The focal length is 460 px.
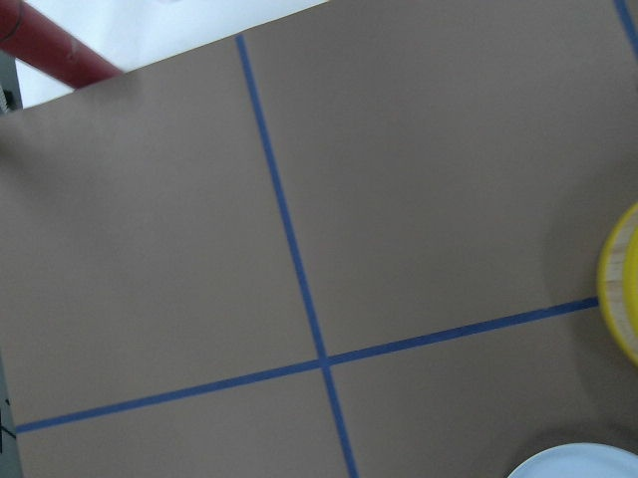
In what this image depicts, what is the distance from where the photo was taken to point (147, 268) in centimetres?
53.9

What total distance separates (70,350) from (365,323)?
1.159 feet

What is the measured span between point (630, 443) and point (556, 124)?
0.318 meters

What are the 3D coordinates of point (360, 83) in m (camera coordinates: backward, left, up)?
(-0.508, -0.045, 0.173)

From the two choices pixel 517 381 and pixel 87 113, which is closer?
pixel 517 381

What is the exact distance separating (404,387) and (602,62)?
1.273 feet

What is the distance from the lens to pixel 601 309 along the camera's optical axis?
16.88 inches

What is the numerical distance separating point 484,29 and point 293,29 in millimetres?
208

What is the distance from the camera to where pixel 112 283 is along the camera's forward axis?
1.792ft

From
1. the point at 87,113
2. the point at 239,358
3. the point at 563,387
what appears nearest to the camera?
the point at 563,387

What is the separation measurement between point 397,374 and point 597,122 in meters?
0.326

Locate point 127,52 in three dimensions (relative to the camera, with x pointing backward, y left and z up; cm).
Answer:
(-57.4, 23.8, 23.5)

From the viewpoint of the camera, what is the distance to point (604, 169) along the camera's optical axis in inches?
18.06

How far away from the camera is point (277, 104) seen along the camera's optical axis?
52.3 cm

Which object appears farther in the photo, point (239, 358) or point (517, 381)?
point (239, 358)

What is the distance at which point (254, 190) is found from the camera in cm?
52.2

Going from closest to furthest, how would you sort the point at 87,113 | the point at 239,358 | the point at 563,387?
1. the point at 563,387
2. the point at 239,358
3. the point at 87,113

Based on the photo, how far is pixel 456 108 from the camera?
0.488 metres

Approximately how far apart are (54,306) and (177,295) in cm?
16.1

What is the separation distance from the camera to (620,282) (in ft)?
1.345

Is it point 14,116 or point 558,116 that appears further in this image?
point 14,116

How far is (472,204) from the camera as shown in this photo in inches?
18.87

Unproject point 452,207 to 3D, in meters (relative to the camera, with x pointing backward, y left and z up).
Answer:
(-0.483, -0.139, 0.035)
